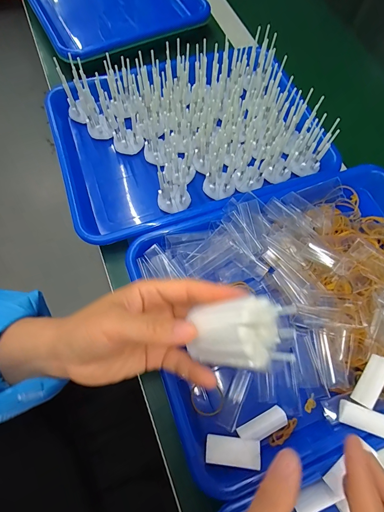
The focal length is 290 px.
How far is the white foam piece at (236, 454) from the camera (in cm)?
24.9
